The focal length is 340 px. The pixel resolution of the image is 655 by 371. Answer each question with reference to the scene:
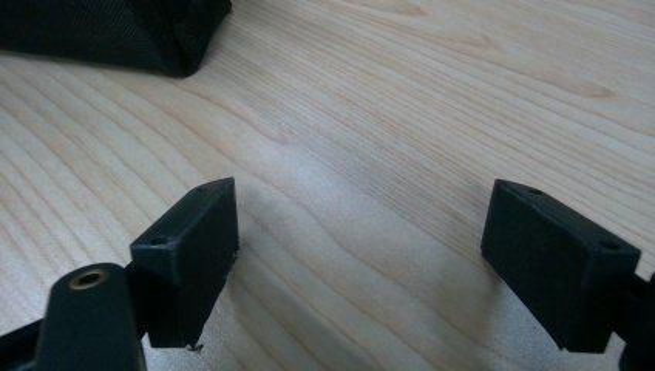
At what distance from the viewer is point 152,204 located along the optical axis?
0.11m

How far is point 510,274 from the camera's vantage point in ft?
0.26

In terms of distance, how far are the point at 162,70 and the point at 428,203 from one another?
0.367 feet

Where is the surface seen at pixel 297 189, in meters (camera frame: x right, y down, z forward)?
(-0.010, 0.001, 0.112)

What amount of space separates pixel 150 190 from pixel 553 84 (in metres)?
0.16

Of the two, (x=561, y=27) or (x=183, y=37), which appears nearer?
(x=183, y=37)

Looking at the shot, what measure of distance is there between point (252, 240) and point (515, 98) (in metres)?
0.11

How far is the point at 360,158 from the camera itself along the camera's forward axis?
0.12 metres

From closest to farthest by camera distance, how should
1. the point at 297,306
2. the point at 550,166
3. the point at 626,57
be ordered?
the point at 297,306 → the point at 550,166 → the point at 626,57

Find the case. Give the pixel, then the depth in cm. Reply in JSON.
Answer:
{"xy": [116, 30], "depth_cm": 11.6}

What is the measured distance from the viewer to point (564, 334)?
64 millimetres

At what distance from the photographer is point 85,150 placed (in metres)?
0.12

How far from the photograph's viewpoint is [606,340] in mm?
61

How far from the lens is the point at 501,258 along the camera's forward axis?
8.3cm

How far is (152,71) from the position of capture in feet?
0.45

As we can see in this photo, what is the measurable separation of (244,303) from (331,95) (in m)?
0.08

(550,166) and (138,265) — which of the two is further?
(550,166)

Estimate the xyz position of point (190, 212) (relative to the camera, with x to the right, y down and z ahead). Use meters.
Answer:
(-0.028, 0.006, 0.070)
